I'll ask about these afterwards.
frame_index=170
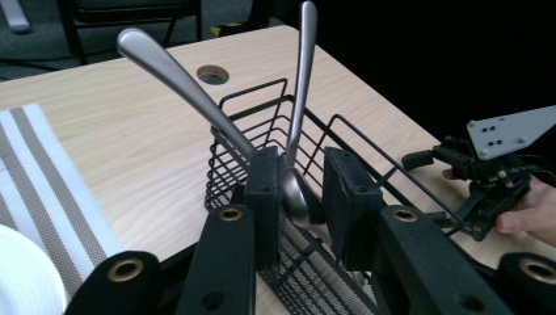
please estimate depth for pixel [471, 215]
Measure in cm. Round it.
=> 31 centimeters
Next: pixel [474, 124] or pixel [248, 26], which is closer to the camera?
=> Pixel [474, 124]
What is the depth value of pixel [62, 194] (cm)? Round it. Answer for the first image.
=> 27 centimeters
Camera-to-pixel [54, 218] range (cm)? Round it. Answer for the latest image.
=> 25 centimeters
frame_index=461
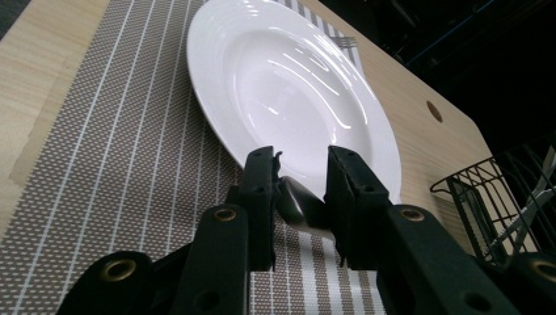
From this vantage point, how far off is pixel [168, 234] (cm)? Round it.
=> 15 centimeters
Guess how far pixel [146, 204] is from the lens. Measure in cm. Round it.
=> 15 centimeters
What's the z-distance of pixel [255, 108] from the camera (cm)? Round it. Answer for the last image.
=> 22 centimeters
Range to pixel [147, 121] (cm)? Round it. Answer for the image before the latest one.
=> 35 centimeters
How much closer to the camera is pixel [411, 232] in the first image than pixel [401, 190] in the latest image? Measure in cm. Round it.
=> 25 centimeters
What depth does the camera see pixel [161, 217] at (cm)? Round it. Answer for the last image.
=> 15 centimeters
